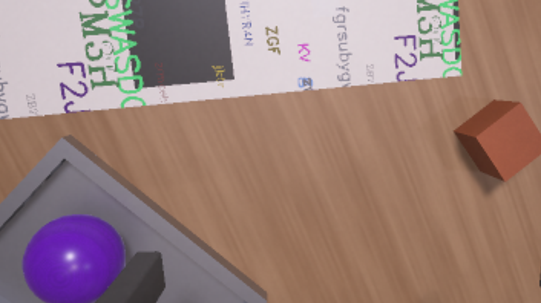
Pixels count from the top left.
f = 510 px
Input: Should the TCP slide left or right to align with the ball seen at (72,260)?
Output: left
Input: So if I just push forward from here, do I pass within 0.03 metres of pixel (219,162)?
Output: no
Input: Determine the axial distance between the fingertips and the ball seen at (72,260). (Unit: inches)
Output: roughly 2.2 inches
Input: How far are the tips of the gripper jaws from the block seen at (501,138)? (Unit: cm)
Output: roughly 13.2 centimetres
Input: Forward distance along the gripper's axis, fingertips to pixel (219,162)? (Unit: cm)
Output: roughly 11.0 centimetres
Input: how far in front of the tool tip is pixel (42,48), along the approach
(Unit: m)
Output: roughly 0.104 metres
